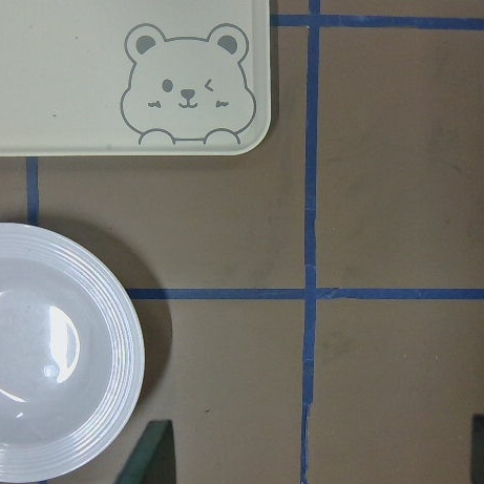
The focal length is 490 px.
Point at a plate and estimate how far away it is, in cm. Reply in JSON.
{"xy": [44, 341], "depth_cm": 43.3}
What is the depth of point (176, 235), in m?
0.433
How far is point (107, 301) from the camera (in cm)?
40.8
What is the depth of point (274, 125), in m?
0.426
